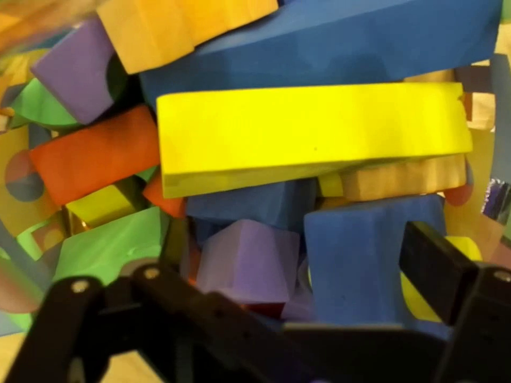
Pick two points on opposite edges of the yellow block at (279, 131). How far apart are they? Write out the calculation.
True size ≈ 15.0 cm
Endpoints: (160, 147), (463, 108)
Size in the image = √((463 - 160)² + (147 - 108)²) = 305 px
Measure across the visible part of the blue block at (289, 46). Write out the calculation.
True size ≈ 15.9 cm
Endpoints: (176, 60), (498, 22)
Size in the image = √((498 - 176)² + (60 - 22)²) = 324 px
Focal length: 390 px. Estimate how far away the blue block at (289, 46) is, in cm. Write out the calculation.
Distance from the camera = focal length · true size / size in the image = 390 · 15.9 / 324 = 19.1 cm
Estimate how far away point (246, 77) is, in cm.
20.4
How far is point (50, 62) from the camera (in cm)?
19.9
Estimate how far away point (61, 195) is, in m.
0.239
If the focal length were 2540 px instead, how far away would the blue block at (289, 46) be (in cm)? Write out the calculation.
Distance from the camera = focal length · true size / size in the image = 2540 · 15.9 / 324 = 124.6 cm
